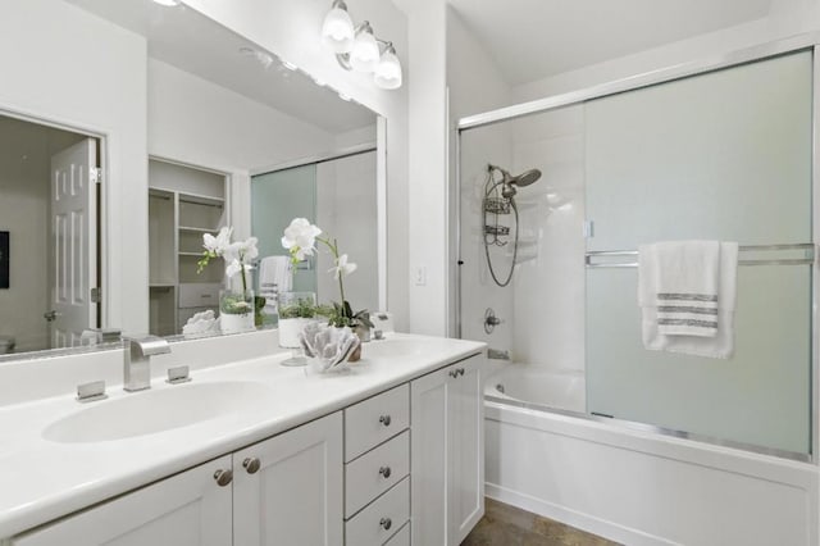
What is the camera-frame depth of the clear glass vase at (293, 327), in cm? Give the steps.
Edge pixels: (297, 292), (296, 366)
Real size across the view ≈ 25.8 cm
Size in the image = sqrt((297 - 296)^2 + (366 - 292)^2) = 74 px
Focal length ≈ 400 px
Depth = focal length * real size / size in the image = 400 * 25.8 / 74 = 139.5 cm
